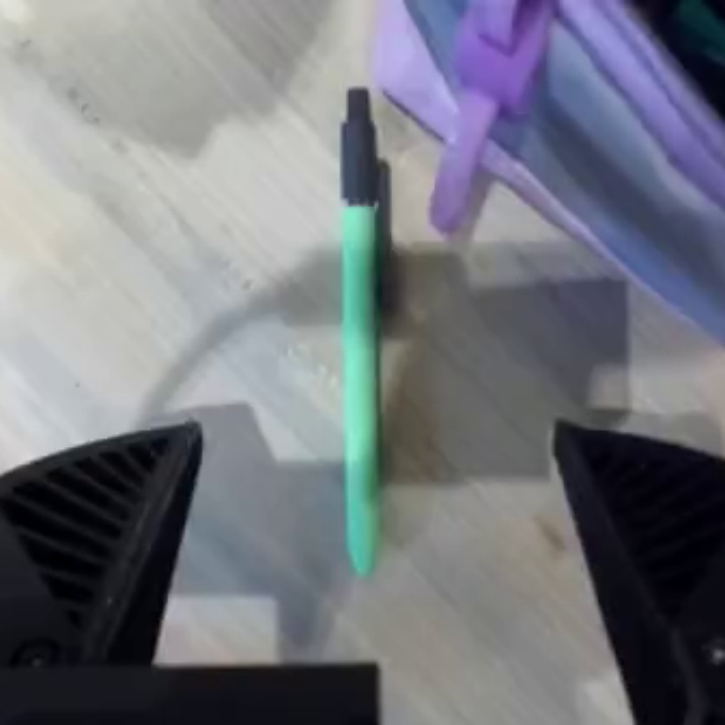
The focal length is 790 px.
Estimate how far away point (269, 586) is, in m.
0.257
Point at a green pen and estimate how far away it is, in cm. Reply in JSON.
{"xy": [360, 130], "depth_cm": 22.9}
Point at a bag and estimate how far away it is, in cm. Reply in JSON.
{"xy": [545, 84], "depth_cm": 15.7}
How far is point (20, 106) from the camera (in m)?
0.244
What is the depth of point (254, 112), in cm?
23.8
